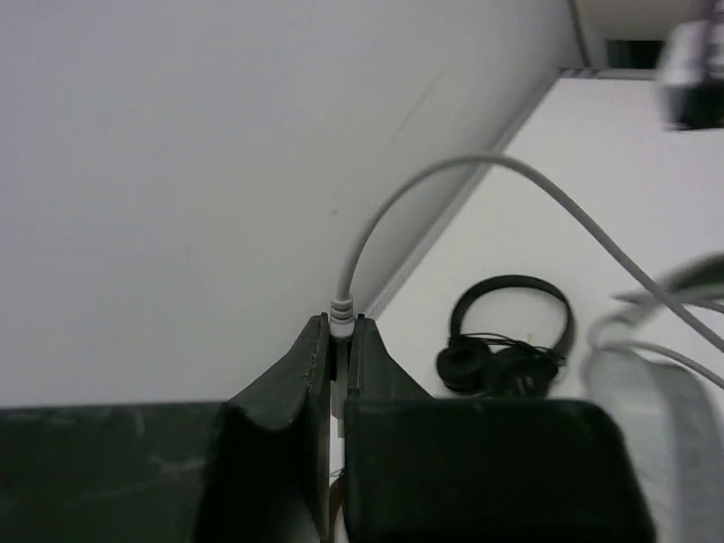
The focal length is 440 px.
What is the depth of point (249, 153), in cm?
53.6
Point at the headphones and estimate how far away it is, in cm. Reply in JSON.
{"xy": [524, 368], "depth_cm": 46.0}
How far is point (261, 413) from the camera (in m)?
0.071
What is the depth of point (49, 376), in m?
0.491
